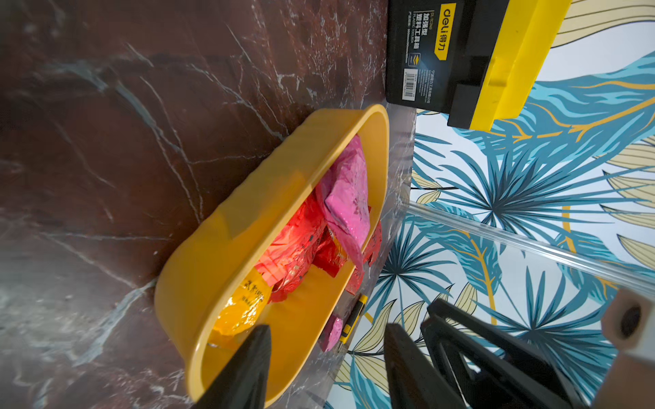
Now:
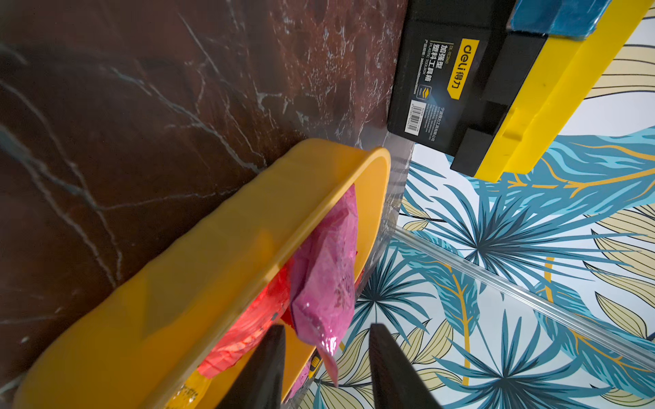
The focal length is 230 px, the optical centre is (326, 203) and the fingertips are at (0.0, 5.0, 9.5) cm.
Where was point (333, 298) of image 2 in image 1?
[351, 206]
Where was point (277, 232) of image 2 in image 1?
[305, 170]
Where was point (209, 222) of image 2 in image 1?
[255, 174]
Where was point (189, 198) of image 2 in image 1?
[239, 158]
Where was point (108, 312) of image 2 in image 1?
[201, 234]
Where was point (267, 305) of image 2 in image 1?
[305, 227]
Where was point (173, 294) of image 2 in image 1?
[243, 215]
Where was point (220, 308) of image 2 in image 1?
[272, 220]
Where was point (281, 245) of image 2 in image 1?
[310, 175]
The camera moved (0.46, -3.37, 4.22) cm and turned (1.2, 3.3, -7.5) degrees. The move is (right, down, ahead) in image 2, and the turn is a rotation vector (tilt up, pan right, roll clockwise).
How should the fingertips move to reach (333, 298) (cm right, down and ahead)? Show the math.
Match in image 1: (351, 206)
Lens distortion: small
With the camera's turn undone = (351, 206) rotated by (-1.2, -3.3, 7.5) degrees = (337, 213)
Disparity in y = 213 - 298 = -85 px
Pixels from centre = 213 - 203 = 10 px
Depth = (focal length * move down - pixels from centre * move ahead) / disparity = (230 * (-3.37) - 10 * 4.22) / (-85) = (-775.1 - 42.2) / (-85) = -817.3 / (-85) = 9.6 cm
Right of the camera ≈ 0.3 cm
Down from the camera ≈ 3.7 cm
From the fingertips = (right, down, depth) - fingertips = (0.3, 3.7, 9.6) - (0.0, 5.0, 9.5) = (0.3, -1.3, 0.1) cm
Would the fingertips close on that exact spot? maybe
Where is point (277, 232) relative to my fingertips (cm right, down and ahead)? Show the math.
Match in image 1: (305, 170)
Lens distortion: small
With the camera's turn undone = (305, 170) rotated by (-1.2, -3.3, 7.5) degrees = (296, 171)
Disparity in y = 171 - 232 = -61 px
Pixels from centre = 171 - 203 = -32 px
Depth = (focal length * move down - pixels from centre * move ahead) / disparity = (230 * (-3.37) - (-32) * 4.22) / (-61) = (-775.1 - (-135.04)) / (-61) = -640.06 / (-61) = 10.5 cm
Right of the camera = (x - centre x) * depth / focal length = (277 - 326) * 10.5 / 230 = -2.2 cm
Down from the camera = (y - centre y) * depth / focal length = (232 - 203) * 10.5 / 230 = 1.3 cm
From the fingertips = (right, down, depth) - fingertips = (-2.2, 1.3, 10.5) - (0.0, 5.0, 9.5) = (-2.2, -3.7, 1.0) cm
Would the fingertips close on that exact spot? no
